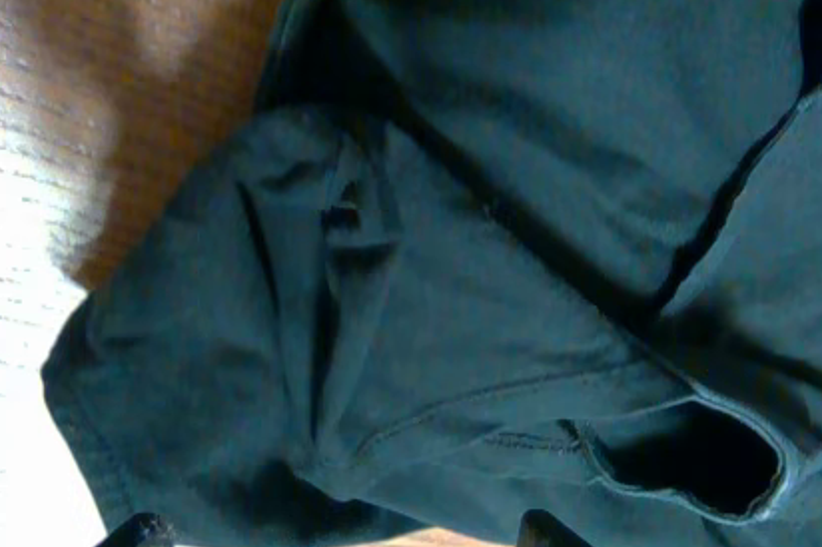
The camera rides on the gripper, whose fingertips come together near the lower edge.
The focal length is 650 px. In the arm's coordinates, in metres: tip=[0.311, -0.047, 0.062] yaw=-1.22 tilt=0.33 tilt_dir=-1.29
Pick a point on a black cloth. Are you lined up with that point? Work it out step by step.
Black cloth: at (549, 274)
Where the gripper would land: (251, 375)
Error right in the image: about 0.077 m
Error up in the image: about 0.010 m
Image right, in the arm's axes = (cos(yaw), sin(yaw)) = (cos(-1.22), sin(-1.22)) = (0.344, -0.939)
Image up, in the arm's axes = (-sin(yaw), cos(yaw)) = (0.939, 0.344)
Move = error right * image right + error up * image up = 0.077 * (0.344, -0.939) + 0.010 * (0.939, 0.344) = (0.036, -0.069) m
New position = tip + move = (0.311, -0.047) + (0.036, -0.069) = (0.347, -0.116) m
Distance to move = sqrt(0.036^2 + (-0.069)^2) = 0.078 m
Lined up (within 0.02 m)? 0.078 >= 0.02, so no
